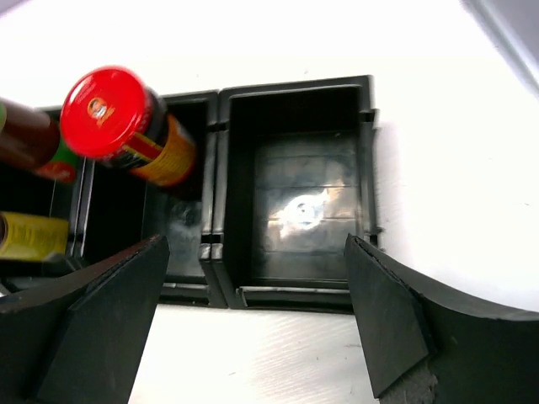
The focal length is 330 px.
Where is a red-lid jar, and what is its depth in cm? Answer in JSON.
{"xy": [116, 124], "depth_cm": 21.4}
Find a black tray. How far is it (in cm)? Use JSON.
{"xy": [295, 189], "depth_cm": 31.9}
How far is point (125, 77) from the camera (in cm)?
22.0
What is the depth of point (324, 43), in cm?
34.8
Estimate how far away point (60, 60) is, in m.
0.421
